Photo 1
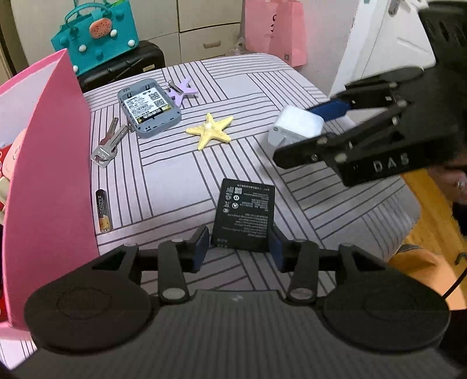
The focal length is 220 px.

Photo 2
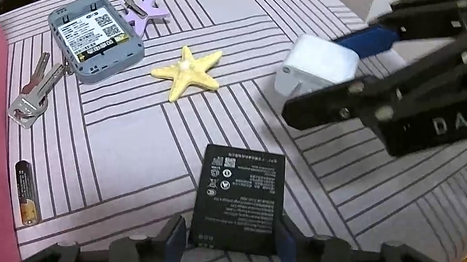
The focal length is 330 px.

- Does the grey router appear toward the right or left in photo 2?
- left
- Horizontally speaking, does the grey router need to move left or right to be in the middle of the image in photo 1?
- right
